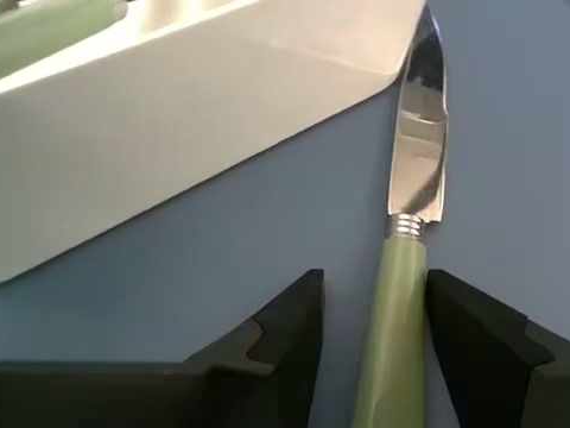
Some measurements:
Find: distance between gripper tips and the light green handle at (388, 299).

11 millimeters.

